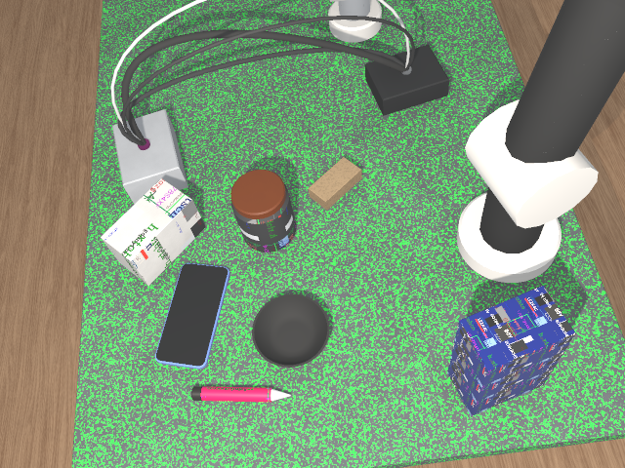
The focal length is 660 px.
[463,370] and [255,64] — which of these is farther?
[255,64]

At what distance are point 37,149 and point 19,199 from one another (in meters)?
0.221

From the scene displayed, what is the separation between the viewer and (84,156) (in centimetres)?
235.1

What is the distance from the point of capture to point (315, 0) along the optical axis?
123.8 centimetres

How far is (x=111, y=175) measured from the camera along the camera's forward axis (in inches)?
42.44

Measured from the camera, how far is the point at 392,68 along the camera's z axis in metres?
1.076

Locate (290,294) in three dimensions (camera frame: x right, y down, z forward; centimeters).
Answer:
(-3.0, 8.4, 90.0)

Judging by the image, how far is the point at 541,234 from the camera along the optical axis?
0.902 metres

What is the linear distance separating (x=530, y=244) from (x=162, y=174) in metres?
0.542

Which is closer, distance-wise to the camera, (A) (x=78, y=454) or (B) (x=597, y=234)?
(A) (x=78, y=454)

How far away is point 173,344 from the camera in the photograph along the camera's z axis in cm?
90.3

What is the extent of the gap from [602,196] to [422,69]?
1.216 m

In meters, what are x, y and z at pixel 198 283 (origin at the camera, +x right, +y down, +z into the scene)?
(-0.165, 0.072, 0.948)

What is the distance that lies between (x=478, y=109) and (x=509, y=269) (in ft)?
1.010

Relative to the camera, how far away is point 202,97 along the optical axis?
1.144 meters

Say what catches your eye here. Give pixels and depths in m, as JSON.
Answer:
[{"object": "jar", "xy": [263, 211], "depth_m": 0.881}, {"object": "bowl", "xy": [290, 331], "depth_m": 0.901}, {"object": "box", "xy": [154, 231], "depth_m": 0.917}, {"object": "phone", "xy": [192, 316], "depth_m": 0.922}]

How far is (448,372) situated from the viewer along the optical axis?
84.5 centimetres

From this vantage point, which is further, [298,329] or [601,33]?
[298,329]
